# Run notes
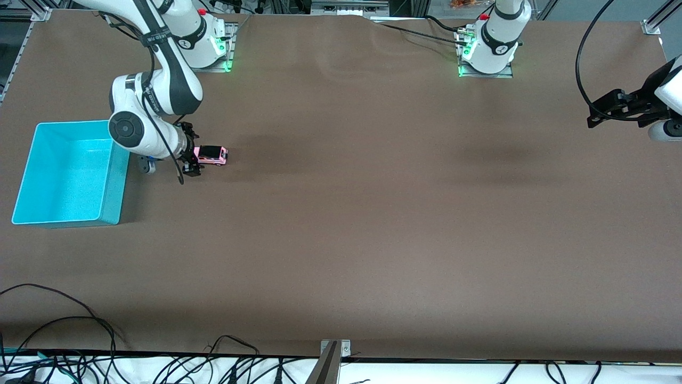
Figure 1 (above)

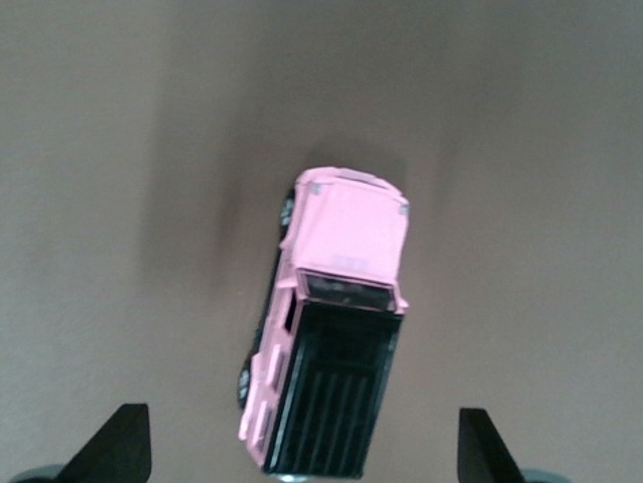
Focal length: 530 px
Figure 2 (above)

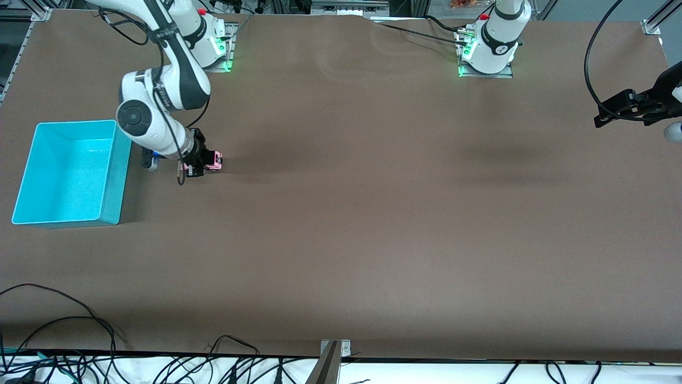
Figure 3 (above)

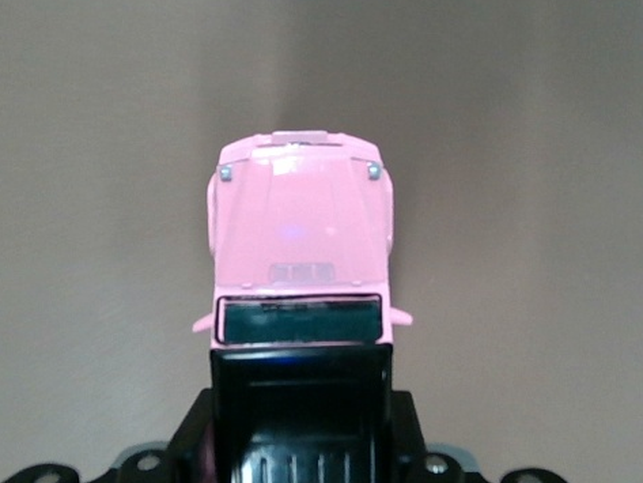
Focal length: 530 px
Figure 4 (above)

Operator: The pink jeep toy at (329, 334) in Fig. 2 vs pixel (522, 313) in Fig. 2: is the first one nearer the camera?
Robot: yes
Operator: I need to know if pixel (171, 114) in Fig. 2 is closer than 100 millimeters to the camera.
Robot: no
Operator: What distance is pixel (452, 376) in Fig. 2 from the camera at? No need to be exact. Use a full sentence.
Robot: The z-distance from the camera to pixel (452, 376) in Fig. 2 is 275 millimeters.
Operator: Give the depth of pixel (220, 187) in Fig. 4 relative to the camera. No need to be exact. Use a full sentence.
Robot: The camera sees pixel (220, 187) in Fig. 4 at a depth of 144 millimeters.
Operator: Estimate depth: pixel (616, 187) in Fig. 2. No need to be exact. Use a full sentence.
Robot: The distance from the camera to pixel (616, 187) in Fig. 2 is 280 millimeters.
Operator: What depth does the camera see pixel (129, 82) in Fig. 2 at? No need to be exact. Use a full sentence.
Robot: The estimated depth of pixel (129, 82) in Fig. 2 from the camera is 212 millimeters.
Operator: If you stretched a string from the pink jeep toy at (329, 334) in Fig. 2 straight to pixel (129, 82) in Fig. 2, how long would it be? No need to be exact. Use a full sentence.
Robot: The distance from the pink jeep toy at (329, 334) in Fig. 2 to pixel (129, 82) in Fig. 2 is 128 millimeters.
